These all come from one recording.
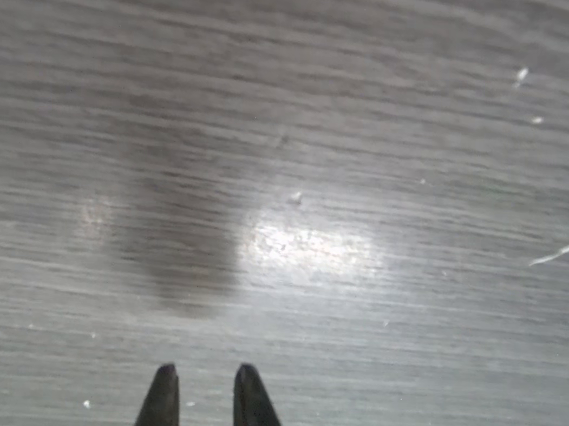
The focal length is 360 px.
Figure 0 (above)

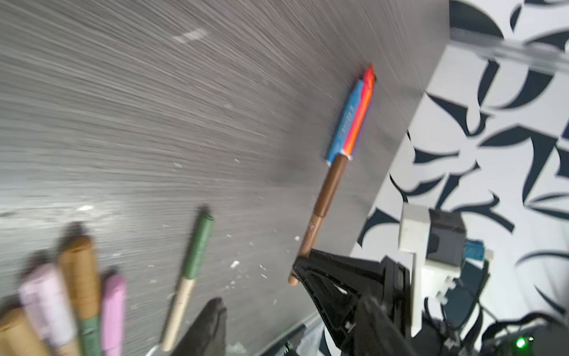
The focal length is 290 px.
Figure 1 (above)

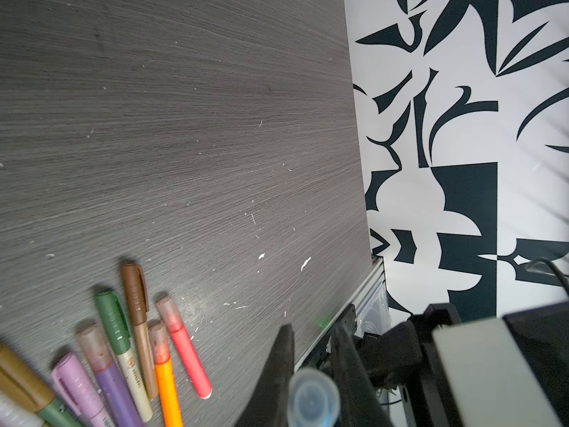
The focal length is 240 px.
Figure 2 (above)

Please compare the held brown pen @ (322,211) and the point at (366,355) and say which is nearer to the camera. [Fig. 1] the point at (366,355)
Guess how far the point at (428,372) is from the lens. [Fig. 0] 14 centimeters
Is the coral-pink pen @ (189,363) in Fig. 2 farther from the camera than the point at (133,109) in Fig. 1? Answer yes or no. yes
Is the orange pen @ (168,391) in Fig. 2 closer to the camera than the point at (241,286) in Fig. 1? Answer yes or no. yes
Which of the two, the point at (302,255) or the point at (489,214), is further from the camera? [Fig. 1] the point at (489,214)
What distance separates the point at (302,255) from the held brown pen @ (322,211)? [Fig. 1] 4 centimeters
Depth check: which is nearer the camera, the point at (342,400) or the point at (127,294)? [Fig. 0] the point at (127,294)
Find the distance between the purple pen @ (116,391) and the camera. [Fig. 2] 24 centimeters
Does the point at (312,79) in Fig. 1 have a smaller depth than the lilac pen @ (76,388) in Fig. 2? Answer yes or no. no
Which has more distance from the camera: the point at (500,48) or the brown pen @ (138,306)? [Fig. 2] the point at (500,48)
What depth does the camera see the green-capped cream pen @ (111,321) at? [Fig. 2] 24 centimeters
